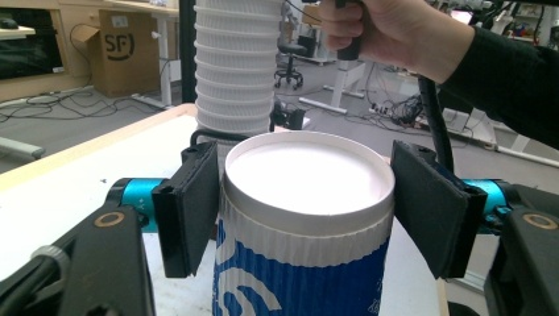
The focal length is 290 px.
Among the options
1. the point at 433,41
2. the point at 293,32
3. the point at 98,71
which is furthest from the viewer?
the point at 293,32

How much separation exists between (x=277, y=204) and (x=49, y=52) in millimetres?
2933

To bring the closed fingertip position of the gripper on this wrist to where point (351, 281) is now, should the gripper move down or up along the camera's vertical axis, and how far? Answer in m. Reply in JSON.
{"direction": "down", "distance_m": 0.028}

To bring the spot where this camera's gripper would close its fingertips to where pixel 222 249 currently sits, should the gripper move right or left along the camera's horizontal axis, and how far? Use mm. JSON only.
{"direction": "left", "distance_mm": 29}

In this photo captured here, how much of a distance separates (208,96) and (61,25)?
271.2 cm

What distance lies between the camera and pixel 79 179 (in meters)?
0.39

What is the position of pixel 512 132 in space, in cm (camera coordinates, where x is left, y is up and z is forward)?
(-234.1, 25.7, 285.7)

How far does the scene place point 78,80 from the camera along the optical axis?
2.43m

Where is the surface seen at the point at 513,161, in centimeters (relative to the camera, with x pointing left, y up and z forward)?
(-190.2, -2.8, 230.8)

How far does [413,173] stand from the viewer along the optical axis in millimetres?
86

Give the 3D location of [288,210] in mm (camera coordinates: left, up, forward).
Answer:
(-2, -14, 75)

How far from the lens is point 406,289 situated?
29.7cm

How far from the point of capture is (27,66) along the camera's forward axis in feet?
7.04

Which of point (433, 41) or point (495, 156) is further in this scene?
point (495, 156)

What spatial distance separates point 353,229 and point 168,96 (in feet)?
7.90

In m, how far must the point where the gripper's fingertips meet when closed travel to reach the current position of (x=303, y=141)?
0.02

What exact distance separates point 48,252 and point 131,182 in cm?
2.7

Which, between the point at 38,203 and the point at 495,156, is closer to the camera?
the point at 38,203

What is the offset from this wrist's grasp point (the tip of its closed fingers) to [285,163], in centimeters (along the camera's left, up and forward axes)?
(0.8, 0.5, -1.0)

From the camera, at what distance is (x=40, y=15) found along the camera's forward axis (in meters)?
2.11

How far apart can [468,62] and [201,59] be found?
25.9 centimetres

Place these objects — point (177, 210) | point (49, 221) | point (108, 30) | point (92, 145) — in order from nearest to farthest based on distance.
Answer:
point (177, 210), point (49, 221), point (92, 145), point (108, 30)

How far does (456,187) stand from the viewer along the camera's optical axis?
0.07 m

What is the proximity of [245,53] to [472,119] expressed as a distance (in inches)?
123.26

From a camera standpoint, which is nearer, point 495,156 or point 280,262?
point 280,262

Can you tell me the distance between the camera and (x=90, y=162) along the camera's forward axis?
42.7 centimetres

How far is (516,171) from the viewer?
84.00 inches
